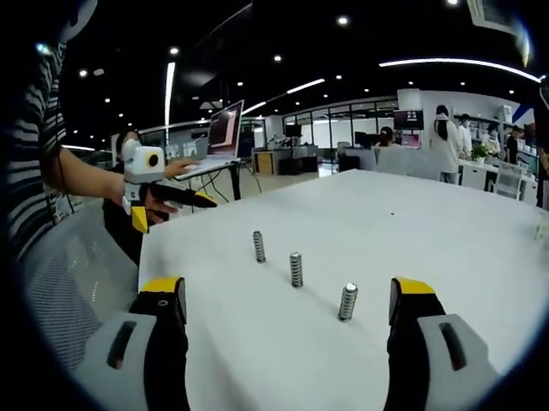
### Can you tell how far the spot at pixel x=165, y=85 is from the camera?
roughly 2906 millimetres

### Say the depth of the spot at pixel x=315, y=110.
roughly 5344 millimetres

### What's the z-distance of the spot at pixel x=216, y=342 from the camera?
roughly 152 millimetres

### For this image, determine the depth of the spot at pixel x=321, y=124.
roughly 5444 millimetres

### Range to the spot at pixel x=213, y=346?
roughly 146 millimetres

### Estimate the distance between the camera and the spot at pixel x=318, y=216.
roughly 484 millimetres

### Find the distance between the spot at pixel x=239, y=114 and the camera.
roughly 655 millimetres

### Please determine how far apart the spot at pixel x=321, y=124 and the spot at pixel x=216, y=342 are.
roughly 6105 millimetres

